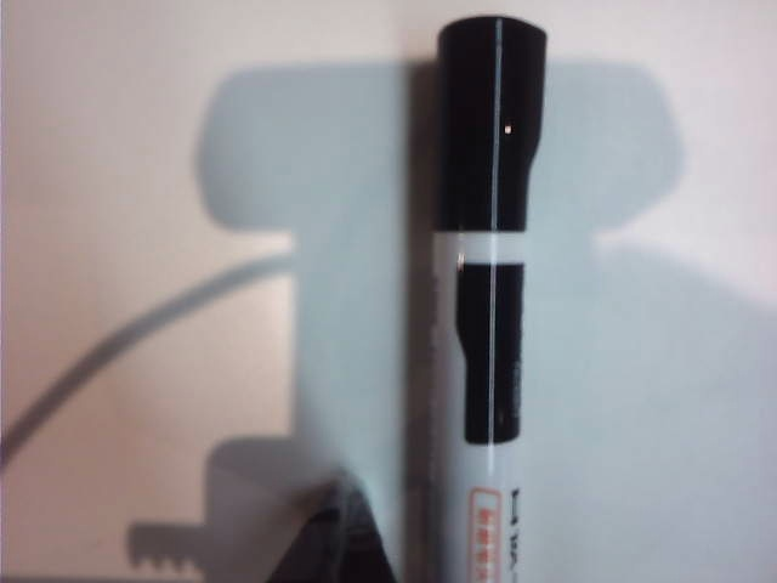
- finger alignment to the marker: Right 2.2 cm, then up 6.9 cm.
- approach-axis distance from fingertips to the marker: 2.3 cm.
